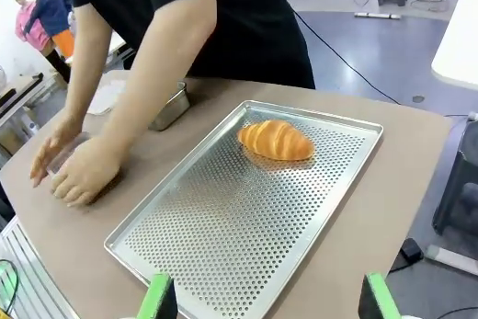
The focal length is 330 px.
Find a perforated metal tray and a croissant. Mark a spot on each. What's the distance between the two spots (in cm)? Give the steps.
Perforated metal tray: at (232, 222), depth ≈ 48.2 cm
Croissant: at (272, 139), depth ≈ 51.9 cm
Offset across the image ≈ 14.0 cm
Depth offset = 51.9 - 48.2 = 3.7 cm
Straight-line distance = √(offset across the image² + depth offset²) = √(14.0² + 3.7²) = 14.5 cm
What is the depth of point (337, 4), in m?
3.52
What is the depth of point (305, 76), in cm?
88.2
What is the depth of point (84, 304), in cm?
44.4
